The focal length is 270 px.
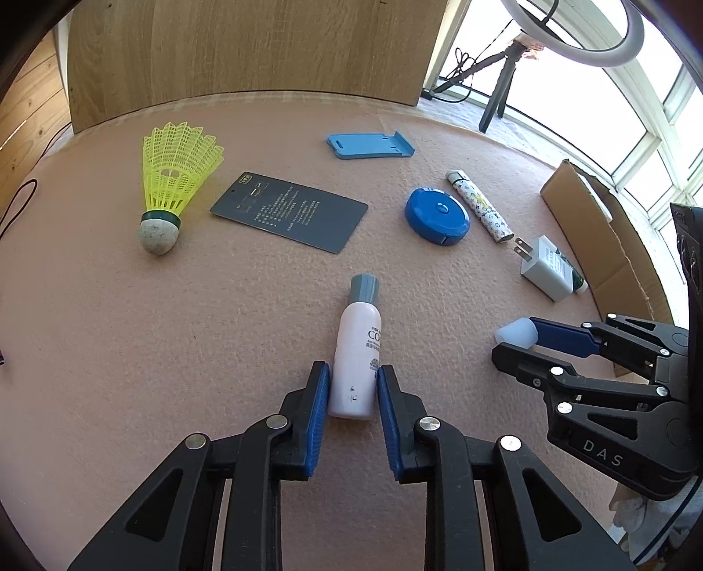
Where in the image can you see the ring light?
(584, 39)

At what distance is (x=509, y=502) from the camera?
0.149ft

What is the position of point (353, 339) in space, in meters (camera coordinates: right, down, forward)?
(0.000, 0.018, 0.122)

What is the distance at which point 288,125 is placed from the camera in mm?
222

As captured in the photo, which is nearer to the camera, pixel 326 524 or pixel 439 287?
pixel 326 524

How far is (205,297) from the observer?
13.2 cm

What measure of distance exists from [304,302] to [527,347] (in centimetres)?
14.6

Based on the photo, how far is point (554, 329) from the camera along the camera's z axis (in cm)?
14.2

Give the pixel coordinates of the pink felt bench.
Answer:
(110, 343)

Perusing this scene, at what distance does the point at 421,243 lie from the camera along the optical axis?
0.180 m

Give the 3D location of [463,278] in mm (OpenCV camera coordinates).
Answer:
(76, -14, 175)

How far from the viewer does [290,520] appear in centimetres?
9.2

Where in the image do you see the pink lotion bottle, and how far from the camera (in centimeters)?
(358, 351), 12.0 centimeters

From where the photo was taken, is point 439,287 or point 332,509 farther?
point 439,287

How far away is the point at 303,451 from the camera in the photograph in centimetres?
7.1

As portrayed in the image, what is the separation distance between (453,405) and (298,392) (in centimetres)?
8.6

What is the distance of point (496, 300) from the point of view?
0.173 metres

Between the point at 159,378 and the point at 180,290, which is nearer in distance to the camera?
the point at 159,378

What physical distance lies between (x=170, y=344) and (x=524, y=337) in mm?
210

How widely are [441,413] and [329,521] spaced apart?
0.264 feet
